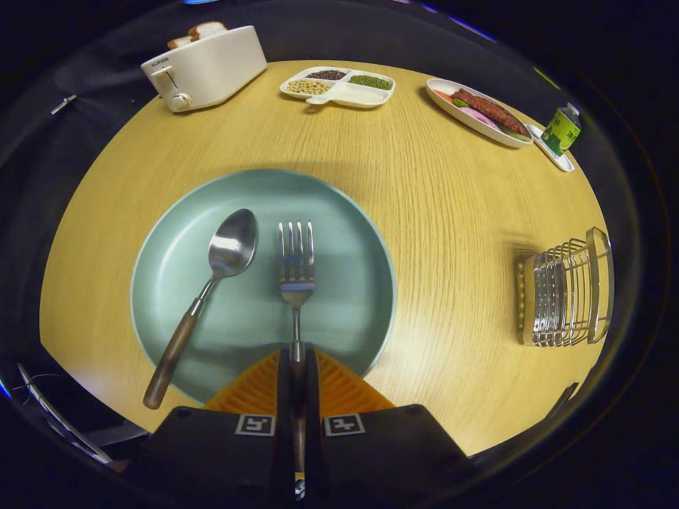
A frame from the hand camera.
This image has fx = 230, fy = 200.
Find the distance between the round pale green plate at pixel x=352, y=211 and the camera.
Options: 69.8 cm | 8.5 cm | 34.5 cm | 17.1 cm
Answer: 17.1 cm
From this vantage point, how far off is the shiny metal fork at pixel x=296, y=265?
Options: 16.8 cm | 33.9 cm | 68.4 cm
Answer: 16.8 cm
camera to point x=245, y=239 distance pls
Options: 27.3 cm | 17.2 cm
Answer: 17.2 cm
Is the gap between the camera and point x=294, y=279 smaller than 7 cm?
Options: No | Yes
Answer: No
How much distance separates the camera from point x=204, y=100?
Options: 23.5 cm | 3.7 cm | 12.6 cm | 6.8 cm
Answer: 23.5 cm
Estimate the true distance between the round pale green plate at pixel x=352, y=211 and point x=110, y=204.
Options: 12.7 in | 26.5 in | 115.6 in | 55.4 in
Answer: 12.7 in
